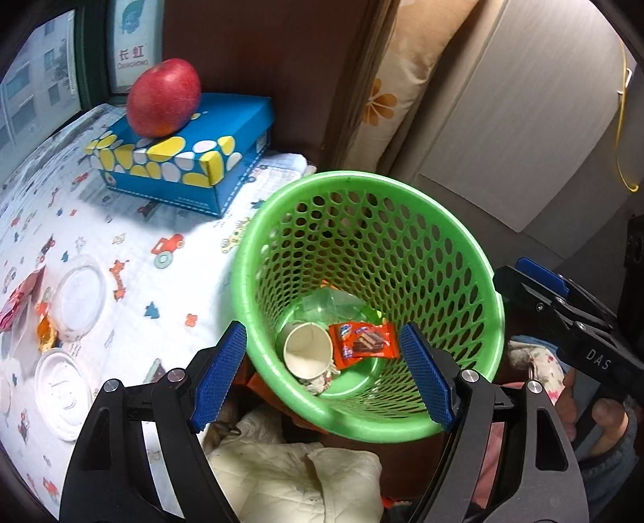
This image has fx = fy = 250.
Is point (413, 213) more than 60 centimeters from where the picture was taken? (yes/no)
no
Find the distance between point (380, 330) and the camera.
The range from the camera to point (380, 330) is 37.3 centimeters.
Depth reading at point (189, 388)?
From where the picture was taken, point (189, 388) is about 6.7 centimeters away.
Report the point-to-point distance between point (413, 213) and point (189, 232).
A straight line from point (413, 213) to point (189, 232) would be 26.5 centimeters long.
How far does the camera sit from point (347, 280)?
Point (347, 280) is at a depth of 41.9 centimeters.
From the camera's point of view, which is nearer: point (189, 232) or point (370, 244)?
When point (189, 232) and point (370, 244) are compared by distance to the camera, the closer is point (189, 232).
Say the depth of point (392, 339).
The estimated depth of point (392, 339) from the camera is 36.7 centimeters.
